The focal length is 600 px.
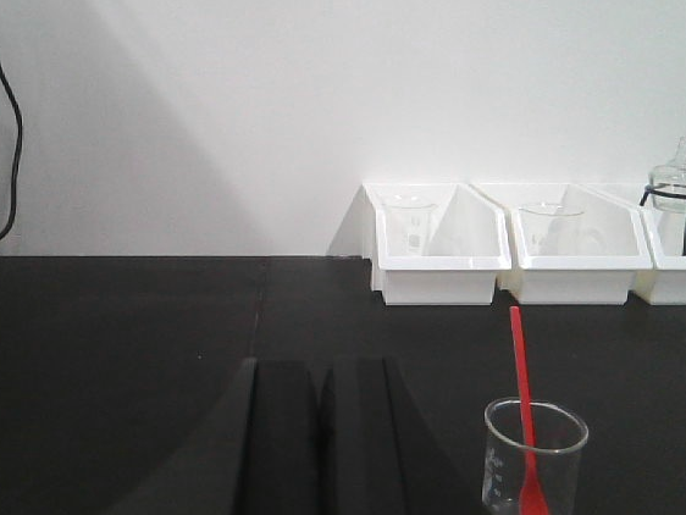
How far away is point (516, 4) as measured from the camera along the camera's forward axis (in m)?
0.823

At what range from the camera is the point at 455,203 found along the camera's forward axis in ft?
2.833

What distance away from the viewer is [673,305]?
0.737 metres

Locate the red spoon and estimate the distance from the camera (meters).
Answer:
(524, 396), 0.386 meters

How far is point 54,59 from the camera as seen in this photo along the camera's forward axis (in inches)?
31.40

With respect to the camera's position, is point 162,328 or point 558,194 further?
point 558,194

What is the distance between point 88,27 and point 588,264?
69.7 cm

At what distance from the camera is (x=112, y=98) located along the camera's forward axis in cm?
81.8

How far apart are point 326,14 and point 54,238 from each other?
0.502m

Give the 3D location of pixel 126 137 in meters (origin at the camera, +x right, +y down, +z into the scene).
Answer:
(-0.304, -0.169, 0.834)

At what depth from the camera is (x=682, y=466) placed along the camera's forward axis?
1.446 feet

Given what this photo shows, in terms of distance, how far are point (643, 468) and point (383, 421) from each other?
1.377 ft

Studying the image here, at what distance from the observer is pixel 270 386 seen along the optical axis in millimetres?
105

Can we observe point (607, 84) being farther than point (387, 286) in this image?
Yes

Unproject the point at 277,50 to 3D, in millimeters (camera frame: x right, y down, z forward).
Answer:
(-89, -283, 817)

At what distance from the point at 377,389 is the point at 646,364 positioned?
1.865 ft

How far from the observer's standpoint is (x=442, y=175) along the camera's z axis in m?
0.885

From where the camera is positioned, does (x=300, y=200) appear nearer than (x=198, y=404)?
No
